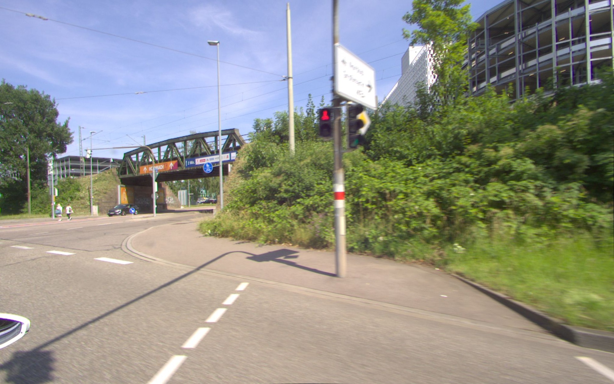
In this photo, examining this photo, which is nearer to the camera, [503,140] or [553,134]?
[553,134]

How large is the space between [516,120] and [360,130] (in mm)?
8540

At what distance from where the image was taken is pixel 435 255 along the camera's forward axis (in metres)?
7.13

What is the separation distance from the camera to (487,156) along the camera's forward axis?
27.9 ft

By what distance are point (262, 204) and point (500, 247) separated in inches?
299

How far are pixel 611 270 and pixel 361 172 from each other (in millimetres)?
7439

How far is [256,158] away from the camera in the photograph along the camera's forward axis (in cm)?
1697

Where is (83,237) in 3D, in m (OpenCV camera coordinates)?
(-9.83, 1.67, 13.78)

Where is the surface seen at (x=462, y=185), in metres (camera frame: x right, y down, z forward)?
(4.31, -0.33, 8.72)

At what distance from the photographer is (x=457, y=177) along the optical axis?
8577 mm

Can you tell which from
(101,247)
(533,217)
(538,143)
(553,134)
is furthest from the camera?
(101,247)

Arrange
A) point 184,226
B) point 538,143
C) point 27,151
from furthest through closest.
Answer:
point 27,151
point 184,226
point 538,143

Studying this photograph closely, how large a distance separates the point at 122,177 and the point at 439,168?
49.4 meters

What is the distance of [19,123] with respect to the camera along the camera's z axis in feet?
134

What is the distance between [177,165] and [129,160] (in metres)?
12.9

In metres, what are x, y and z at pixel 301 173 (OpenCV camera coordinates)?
(-0.22, -0.82, 10.93)

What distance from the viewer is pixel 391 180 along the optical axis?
9.25 meters

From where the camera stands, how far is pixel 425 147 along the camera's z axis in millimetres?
12581

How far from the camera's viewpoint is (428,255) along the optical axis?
7278mm

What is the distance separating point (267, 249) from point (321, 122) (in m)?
4.60

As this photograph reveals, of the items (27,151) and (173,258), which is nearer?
(173,258)

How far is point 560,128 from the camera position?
29.9 feet

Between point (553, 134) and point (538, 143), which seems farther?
point (538, 143)
